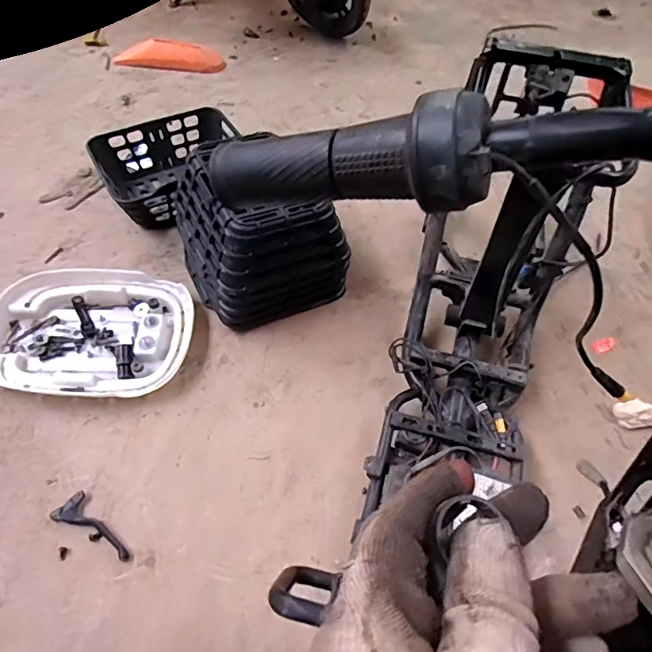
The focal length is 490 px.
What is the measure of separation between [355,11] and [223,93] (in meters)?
0.542

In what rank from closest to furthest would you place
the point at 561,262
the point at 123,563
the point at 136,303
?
the point at 123,563
the point at 561,262
the point at 136,303

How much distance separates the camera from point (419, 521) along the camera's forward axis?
17.3cm

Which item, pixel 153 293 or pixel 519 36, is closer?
pixel 153 293

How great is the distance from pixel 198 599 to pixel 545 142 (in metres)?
0.716

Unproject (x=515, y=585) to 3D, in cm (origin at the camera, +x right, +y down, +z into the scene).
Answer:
(5.7, 7.8, 14.7)

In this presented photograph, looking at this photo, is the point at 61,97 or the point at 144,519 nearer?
the point at 144,519

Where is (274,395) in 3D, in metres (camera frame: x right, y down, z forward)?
(-0.093, 0.125, 0.884)

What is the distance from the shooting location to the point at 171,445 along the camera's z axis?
2.697 feet

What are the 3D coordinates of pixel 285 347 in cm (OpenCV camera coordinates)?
(-7.7, 4.1, 95.1)

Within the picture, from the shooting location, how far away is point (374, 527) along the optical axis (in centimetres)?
16.9

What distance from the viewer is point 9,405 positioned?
0.862 metres

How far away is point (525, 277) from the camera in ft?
2.960

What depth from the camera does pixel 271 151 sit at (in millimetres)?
249

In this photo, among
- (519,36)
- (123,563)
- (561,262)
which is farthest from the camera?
(519,36)

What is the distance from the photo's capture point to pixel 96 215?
1.175 m

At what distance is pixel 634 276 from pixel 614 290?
69 millimetres

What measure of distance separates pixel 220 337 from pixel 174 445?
0.749ft

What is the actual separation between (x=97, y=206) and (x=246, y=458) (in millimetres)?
765

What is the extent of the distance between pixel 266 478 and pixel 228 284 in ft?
1.110

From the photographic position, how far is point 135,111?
1.451m

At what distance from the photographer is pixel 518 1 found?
7.028ft

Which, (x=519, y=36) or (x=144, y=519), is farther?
(x=519, y=36)
